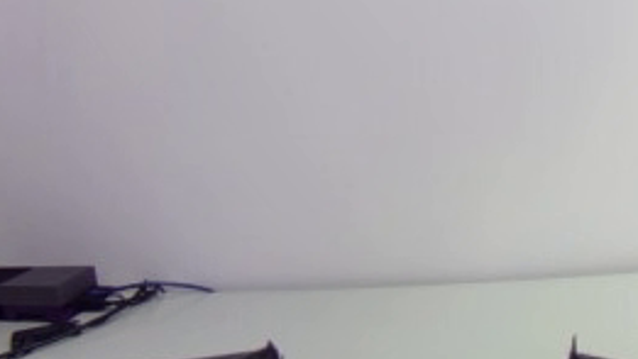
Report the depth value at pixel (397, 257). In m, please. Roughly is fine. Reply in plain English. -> The depth at pixel (397, 257) is 0.80 meters.
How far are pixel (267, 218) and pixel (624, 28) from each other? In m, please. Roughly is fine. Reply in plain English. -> Going straight from pixel (267, 218) to pixel (624, 28) covers 0.60 meters.
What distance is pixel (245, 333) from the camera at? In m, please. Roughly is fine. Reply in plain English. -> The camera sees pixel (245, 333) at a depth of 0.66 meters.
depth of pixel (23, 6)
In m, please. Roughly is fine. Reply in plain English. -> Pixel (23, 6) sits 0.87 meters from the camera.
